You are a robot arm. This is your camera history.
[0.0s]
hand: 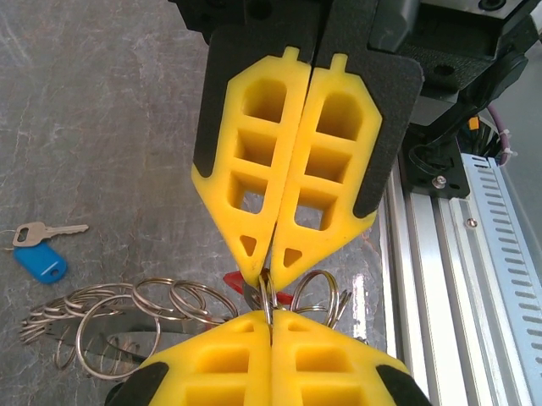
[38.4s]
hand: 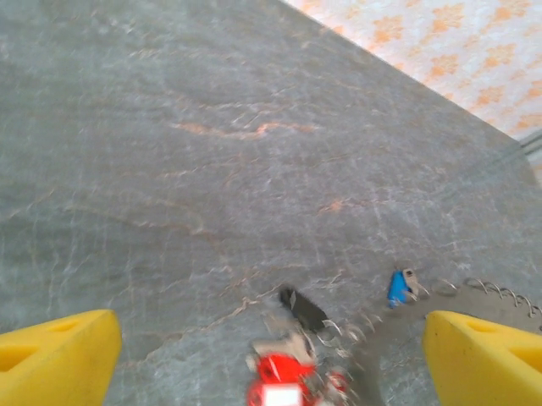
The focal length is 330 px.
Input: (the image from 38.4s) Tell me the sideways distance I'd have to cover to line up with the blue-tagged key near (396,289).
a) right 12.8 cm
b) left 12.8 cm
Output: a
